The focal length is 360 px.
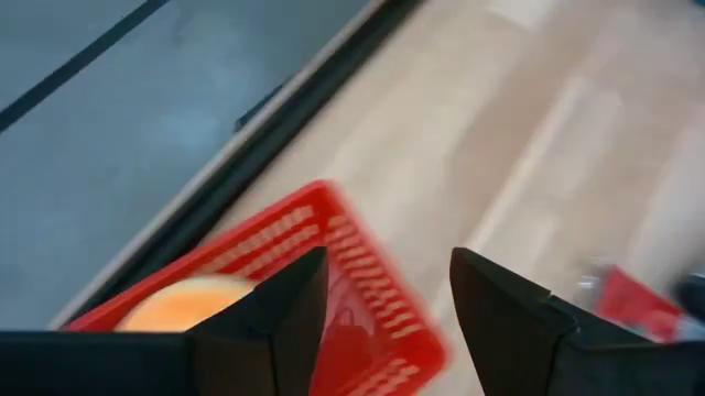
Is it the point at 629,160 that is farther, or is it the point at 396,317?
the point at 629,160

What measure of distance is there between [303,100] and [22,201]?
1.261 m

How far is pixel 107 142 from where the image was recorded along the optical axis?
1.165 m

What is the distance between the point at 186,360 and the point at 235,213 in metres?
0.223

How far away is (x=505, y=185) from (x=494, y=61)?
0.393 feet

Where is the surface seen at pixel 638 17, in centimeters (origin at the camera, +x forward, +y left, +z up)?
(33.6, -26.9, 17.6)

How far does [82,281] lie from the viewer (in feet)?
3.302

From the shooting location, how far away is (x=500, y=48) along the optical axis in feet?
1.034

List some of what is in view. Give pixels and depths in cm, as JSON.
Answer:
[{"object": "round orange-yellow bun", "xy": [183, 303], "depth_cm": 16.7}]

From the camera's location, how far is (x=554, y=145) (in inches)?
11.01

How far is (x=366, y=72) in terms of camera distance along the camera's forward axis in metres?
0.299

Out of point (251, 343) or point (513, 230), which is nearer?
point (251, 343)

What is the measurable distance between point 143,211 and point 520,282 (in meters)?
1.220

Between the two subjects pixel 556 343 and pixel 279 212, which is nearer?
pixel 556 343

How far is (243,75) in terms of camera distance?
1.294 metres

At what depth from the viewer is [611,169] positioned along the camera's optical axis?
0.273 metres

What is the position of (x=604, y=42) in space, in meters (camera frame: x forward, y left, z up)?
(0.323, -0.227, 0.146)

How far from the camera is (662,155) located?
280 mm
